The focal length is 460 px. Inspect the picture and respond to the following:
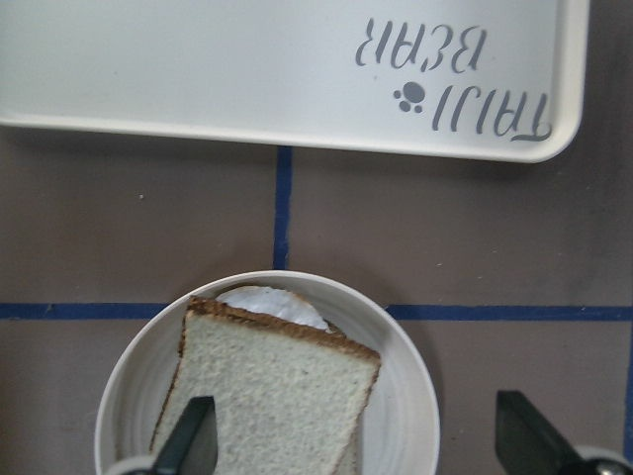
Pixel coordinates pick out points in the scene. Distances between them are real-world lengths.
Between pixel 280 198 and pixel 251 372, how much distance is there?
0.11 m

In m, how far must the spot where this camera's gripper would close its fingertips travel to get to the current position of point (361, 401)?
0.10

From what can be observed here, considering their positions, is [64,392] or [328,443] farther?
[64,392]

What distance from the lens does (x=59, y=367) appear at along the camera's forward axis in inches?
11.03

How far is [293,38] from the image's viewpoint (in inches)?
11.22

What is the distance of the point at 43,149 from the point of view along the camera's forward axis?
0.28m

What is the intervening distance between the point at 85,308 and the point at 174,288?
54 millimetres

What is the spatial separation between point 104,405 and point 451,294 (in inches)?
8.57

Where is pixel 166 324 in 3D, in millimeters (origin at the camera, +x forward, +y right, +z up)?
(261, -86, -49)

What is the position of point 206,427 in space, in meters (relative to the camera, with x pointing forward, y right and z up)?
(0.134, -0.033, -0.055)

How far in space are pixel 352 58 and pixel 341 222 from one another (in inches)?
4.03

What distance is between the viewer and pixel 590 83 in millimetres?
303

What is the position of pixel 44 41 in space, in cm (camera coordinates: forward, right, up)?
(27.2, -16.4, 11.7)

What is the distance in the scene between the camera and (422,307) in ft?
0.98

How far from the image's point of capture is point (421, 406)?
276mm

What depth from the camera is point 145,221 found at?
0.924 feet

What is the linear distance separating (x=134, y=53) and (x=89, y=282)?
141mm

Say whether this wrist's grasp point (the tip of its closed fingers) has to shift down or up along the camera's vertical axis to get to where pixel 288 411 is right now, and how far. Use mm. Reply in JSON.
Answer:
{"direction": "down", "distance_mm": 35}

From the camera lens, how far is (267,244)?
28.9 cm

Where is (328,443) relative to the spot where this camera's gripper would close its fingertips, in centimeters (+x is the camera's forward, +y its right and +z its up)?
(9.2, -0.6, -5.5)

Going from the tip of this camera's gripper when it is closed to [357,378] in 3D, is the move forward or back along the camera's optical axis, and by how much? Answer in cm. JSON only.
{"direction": "forward", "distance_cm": 8.7}

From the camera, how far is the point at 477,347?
0.30 m

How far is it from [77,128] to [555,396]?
34.8 cm

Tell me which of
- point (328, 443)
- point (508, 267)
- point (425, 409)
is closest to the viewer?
point (328, 443)

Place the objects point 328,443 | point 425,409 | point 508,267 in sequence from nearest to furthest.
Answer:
point 328,443
point 425,409
point 508,267

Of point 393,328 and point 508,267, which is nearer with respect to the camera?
point 393,328

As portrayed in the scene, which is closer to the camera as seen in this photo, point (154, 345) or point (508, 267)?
point (154, 345)
